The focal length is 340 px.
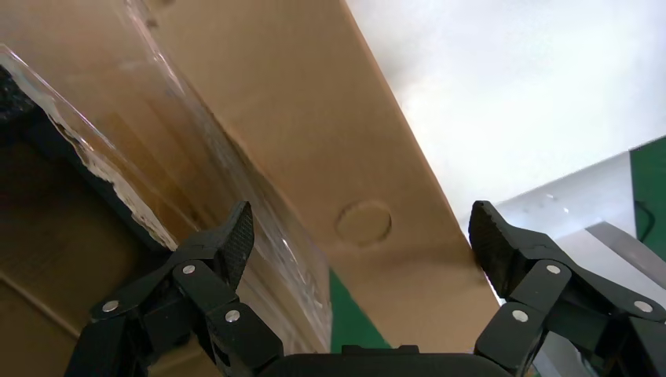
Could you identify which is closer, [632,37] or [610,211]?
[632,37]

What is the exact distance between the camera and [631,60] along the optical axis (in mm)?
344

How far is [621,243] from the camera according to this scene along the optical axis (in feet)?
2.70

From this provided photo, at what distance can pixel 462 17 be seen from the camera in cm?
31.5

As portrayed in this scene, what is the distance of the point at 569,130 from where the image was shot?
1.235 feet

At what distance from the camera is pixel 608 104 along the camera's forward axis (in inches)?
14.38

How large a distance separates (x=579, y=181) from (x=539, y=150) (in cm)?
56.6

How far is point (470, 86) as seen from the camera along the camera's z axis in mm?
346

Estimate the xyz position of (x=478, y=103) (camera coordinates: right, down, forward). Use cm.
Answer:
(15.1, -9.3, 35.5)

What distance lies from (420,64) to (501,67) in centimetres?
8.3

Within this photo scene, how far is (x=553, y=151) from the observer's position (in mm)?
387

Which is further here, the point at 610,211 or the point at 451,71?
the point at 610,211

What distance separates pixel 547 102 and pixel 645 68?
9.9cm

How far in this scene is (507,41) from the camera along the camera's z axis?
1.072 feet

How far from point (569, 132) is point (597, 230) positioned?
66.4 cm

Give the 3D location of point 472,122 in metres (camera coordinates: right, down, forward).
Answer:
(0.148, -0.076, 0.365)

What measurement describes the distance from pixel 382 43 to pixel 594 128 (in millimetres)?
259

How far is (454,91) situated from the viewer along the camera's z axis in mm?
348

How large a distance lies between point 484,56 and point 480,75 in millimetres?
18

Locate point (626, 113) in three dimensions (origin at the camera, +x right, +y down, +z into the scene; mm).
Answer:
(321, -87, 371)

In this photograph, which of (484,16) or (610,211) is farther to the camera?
(610,211)
